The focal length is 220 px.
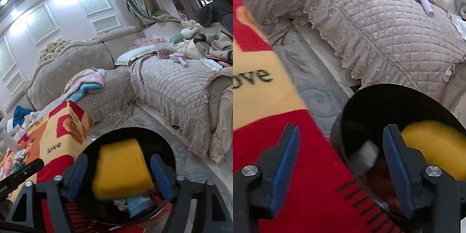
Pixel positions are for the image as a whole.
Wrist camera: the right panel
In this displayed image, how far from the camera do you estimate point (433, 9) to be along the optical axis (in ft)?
2.677

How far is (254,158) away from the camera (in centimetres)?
15.0

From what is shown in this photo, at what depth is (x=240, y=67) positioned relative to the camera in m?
0.194

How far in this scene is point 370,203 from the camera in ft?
0.556

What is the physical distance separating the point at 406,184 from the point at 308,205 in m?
0.090

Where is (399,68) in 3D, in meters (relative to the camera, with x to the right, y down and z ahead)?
(0.175, -0.161, 0.729)

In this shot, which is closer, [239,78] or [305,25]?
[239,78]

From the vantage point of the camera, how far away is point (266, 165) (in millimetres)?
86

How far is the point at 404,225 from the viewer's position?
0.565ft

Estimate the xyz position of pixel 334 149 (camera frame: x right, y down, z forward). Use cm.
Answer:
(-1.4, 3.2, 20.9)

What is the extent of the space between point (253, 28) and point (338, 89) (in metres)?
0.705

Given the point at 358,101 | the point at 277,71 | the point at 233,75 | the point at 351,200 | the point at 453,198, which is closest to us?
the point at 453,198

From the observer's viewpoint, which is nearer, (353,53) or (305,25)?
(353,53)

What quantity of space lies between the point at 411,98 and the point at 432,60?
41.1cm

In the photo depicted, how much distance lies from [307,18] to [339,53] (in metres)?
0.318

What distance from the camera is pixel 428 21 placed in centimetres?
70.7

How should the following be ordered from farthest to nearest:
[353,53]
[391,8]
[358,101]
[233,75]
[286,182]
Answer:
[353,53] > [391,8] > [358,101] > [233,75] > [286,182]

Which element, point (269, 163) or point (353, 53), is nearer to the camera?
point (269, 163)

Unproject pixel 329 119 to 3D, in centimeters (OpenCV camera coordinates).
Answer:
(-7.6, 1.1, 83.1)

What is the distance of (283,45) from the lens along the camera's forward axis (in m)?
0.981

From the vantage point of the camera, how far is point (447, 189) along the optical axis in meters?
0.073

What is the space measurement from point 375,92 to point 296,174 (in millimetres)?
167

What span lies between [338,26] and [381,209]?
90.8cm
